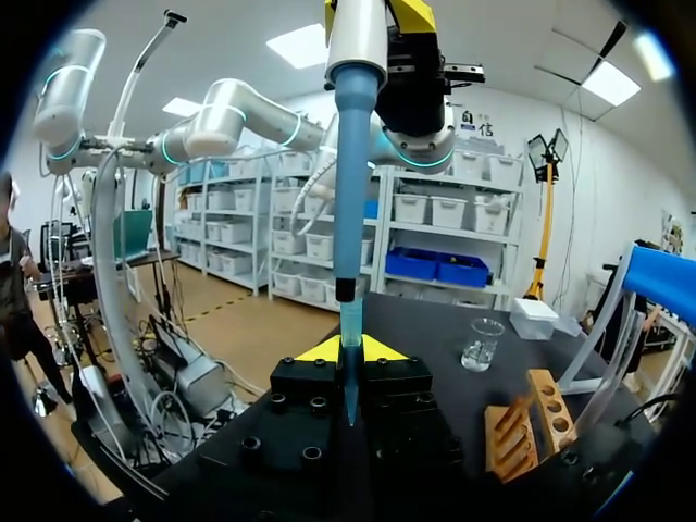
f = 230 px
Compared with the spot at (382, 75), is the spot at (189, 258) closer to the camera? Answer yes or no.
No
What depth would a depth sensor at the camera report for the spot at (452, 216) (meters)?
Roughly 1.67 metres
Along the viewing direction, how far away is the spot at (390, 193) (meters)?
Roughly 1.82 metres
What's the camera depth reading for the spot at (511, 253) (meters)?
Roughly 1.87 metres
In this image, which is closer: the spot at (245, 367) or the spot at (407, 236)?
The spot at (245, 367)
